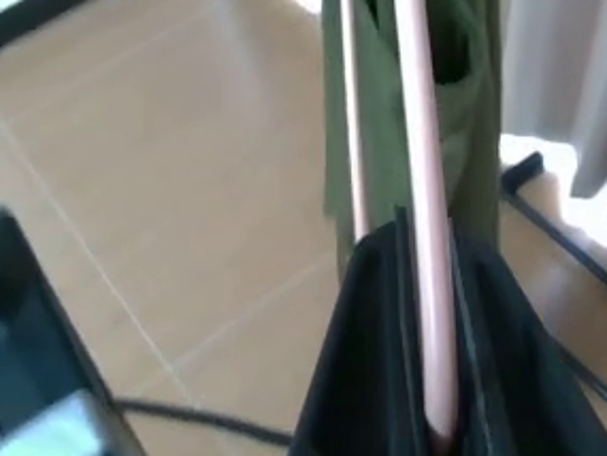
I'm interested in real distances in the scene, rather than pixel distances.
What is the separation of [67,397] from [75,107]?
4.330 ft

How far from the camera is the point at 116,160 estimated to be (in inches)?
61.87

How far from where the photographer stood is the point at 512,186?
124.8 centimetres

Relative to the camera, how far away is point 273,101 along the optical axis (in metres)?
1.55

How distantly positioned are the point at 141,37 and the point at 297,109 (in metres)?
0.50

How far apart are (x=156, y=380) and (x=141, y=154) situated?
53.1cm

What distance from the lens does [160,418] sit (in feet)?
3.96

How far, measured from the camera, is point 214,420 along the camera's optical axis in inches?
46.22

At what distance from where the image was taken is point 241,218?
1401 millimetres

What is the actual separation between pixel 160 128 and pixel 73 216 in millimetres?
264

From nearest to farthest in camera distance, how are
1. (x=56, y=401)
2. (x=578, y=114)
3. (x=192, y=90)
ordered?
(x=56, y=401) < (x=578, y=114) < (x=192, y=90)

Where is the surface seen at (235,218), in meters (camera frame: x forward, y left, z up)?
(1.405, 0.129, 0.017)

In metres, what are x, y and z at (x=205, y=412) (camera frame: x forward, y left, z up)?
(1.195, 0.163, -0.313)

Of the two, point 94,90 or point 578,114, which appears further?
point 94,90

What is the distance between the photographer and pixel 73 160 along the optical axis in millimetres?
1604

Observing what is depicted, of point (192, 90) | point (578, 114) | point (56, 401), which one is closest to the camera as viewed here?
point (56, 401)

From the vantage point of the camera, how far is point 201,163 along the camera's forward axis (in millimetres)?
1507

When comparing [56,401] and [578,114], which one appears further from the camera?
[578,114]

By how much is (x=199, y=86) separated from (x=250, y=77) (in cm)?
12.0

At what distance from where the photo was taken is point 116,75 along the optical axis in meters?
1.72

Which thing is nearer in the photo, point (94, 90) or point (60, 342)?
point (60, 342)

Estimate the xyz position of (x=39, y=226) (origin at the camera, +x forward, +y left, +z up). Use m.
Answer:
(1.525, 0.544, -0.001)

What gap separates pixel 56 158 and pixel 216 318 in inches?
23.42
